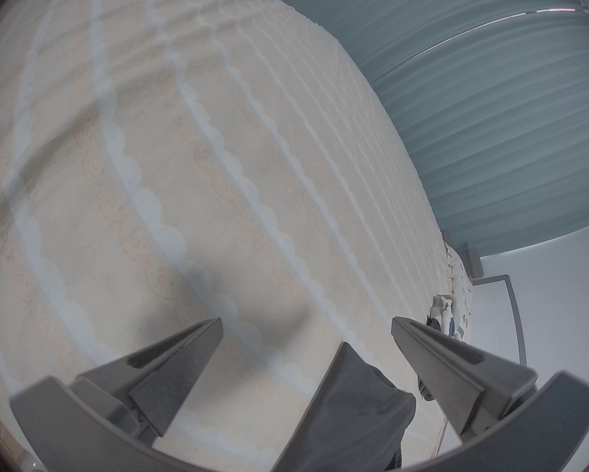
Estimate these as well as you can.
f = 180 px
Which one's nearer, pixel (242, 234) or pixel (229, 71)?
1: pixel (242, 234)
2: pixel (229, 71)
=> 1
Is pixel (244, 170) located more distant from the camera compared to pixel (421, 271)?
1: Yes
2: No
=> 2
what depth is pixel (442, 183) at
1: 188.6 cm
2: 112.0 cm
=> 2
So how far is pixel (244, 170) from pixel (229, 71)?
1: 63.0 cm
2: 29.6 cm
3: 6.5 cm
4: 13.9 cm
=> 4
From the camera's point of view, is pixel (171, 221) or pixel (223, 183) farther away?
1: pixel (223, 183)
2: pixel (171, 221)
=> 1
